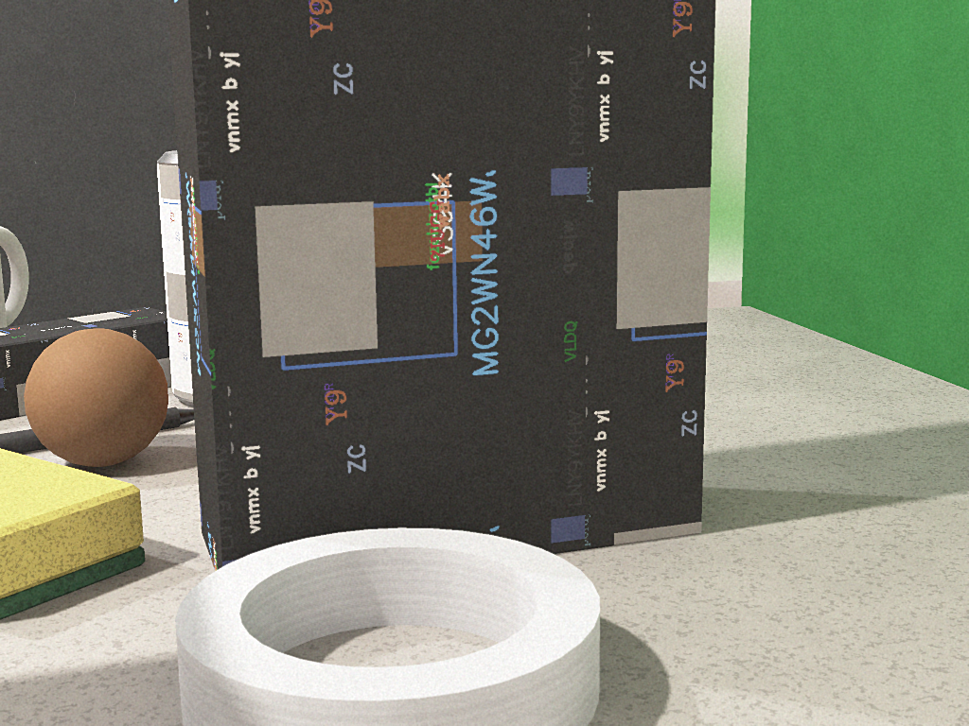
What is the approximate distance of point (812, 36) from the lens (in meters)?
0.76

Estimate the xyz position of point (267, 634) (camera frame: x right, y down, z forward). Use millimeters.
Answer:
(-59, 74, 342)

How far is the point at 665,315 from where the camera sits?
1.360ft

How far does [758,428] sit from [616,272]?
7.47 inches

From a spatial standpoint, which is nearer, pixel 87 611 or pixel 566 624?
pixel 566 624

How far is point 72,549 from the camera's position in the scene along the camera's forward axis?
1.280 ft

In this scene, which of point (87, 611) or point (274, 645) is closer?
point (274, 645)

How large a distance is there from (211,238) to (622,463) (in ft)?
0.50

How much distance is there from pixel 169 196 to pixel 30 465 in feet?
0.65

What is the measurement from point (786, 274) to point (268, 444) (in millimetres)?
512

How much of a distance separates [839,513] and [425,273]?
0.18 m

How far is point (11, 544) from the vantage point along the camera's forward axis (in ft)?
1.22

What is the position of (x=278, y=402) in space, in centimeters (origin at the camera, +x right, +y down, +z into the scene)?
(-6.2, 1.2, 37.8)

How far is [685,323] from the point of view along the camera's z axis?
41.7cm

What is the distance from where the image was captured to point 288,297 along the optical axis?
373mm

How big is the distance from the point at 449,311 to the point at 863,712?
16.5 cm

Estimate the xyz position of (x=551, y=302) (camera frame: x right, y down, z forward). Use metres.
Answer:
(0.021, -0.019, 0.400)

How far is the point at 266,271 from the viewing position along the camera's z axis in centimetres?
36.9

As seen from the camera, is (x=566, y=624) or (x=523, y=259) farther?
(x=523, y=259)

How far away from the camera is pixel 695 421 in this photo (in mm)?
426

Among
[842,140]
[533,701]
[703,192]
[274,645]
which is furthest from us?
[842,140]

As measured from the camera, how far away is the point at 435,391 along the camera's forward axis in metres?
0.39

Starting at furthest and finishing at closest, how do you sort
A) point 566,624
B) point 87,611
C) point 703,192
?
point 703,192 > point 87,611 > point 566,624
